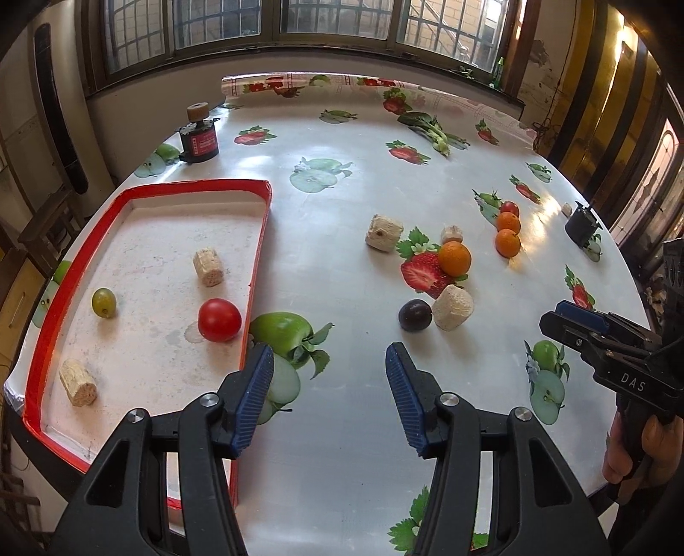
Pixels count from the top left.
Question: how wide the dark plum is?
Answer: Approx. 2.8 cm

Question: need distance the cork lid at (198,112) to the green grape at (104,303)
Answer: Approx. 29.1 cm

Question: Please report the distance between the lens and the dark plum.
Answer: Approx. 19.3 cm

